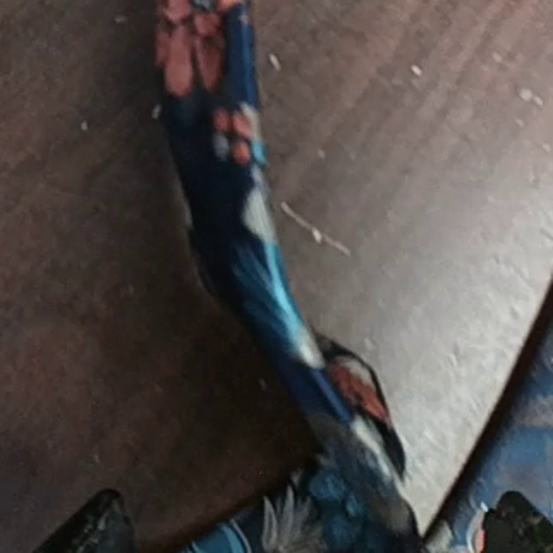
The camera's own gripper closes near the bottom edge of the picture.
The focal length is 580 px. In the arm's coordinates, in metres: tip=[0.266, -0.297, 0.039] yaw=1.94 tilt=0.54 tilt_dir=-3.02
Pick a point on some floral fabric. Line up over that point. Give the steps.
Floral fabric: pixel (328, 548)
Where the gripper would land: (290, 474)
Gap right in the picture ≈ 0.008 m
Gap up in the picture ≈ -0.018 m
Picture right, in the arm's axes = (cos(yaw), sin(yaw)) = (cos(1.94), sin(1.94)) = (-0.361, 0.933)
Picture up, in the arm's axes = (-sin(yaw), cos(yaw)) = (-0.933, -0.361)
Move = gap right · picture right + gap up · picture up = 0.008 · (-0.361, 0.933) + (-0.018) · (-0.933, -0.361) = (0.014, 0.014) m
New position = tip + move = (0.266, -0.297) + (0.014, 0.014) = (0.280, -0.283) m
Length of the move = √(0.014² + 0.014²) = 0.01980 m
Already lined up (within 0.02 m)? 0.01980 < 0.02, so yes
